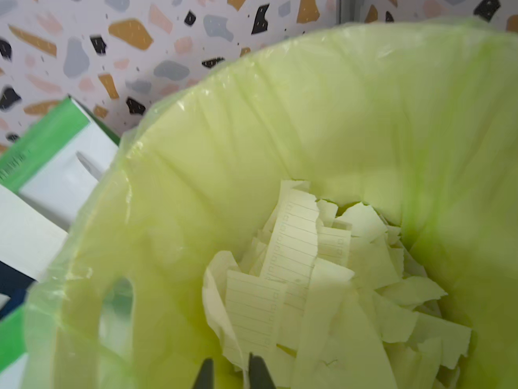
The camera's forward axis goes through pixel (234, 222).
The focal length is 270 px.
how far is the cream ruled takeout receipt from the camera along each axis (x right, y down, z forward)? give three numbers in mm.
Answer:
(83, 70, 243)
